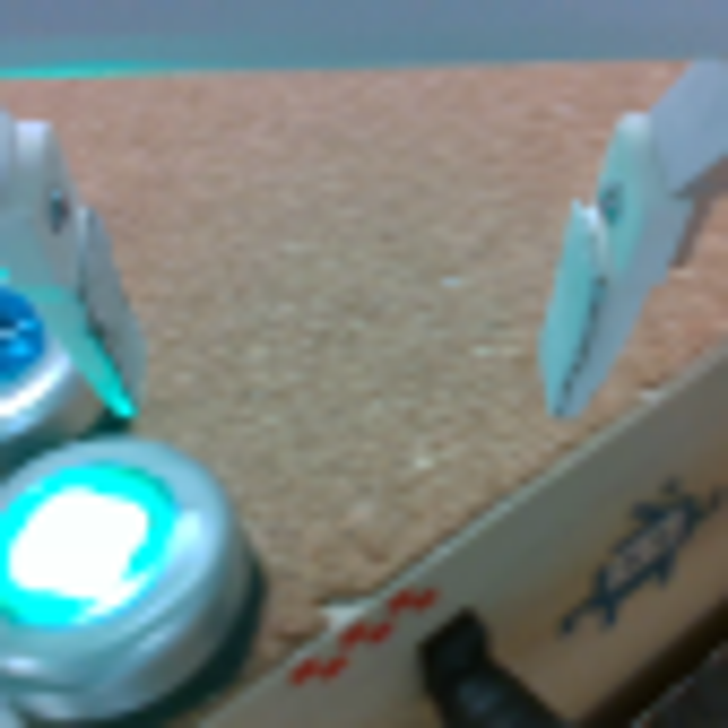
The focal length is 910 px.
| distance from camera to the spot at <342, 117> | 405 mm |
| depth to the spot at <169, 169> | 392 mm |
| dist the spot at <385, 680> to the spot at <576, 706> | 164 mm |
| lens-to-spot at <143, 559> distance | 210 mm |
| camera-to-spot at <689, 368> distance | 285 mm |
